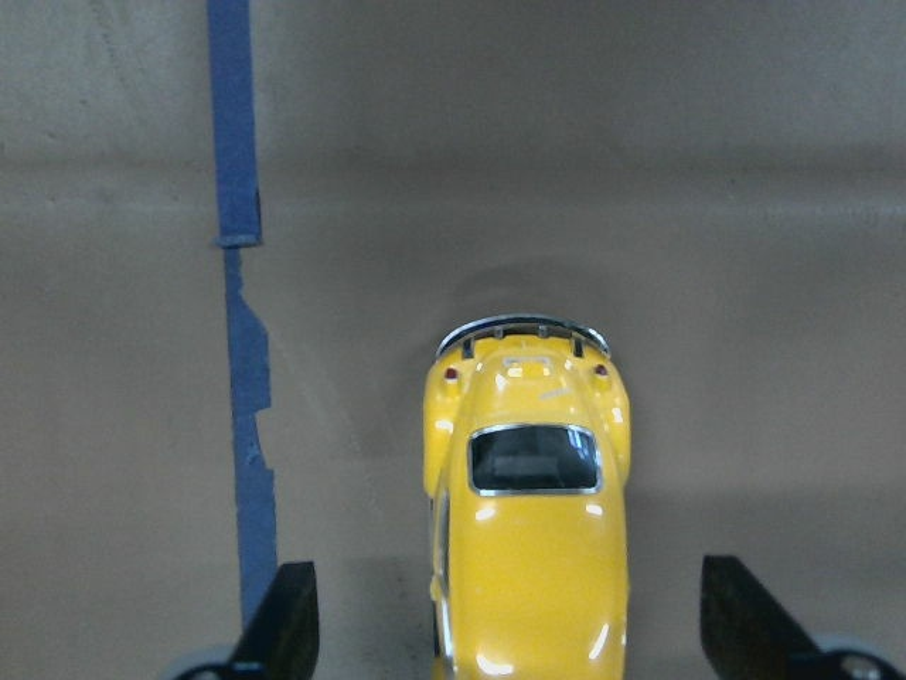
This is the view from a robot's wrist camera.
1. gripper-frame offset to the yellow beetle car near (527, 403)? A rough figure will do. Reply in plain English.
From the current fingertip position, the yellow beetle car is reached by moving 0 centimeters to the right, 5 centimeters up and 1 centimeter back.
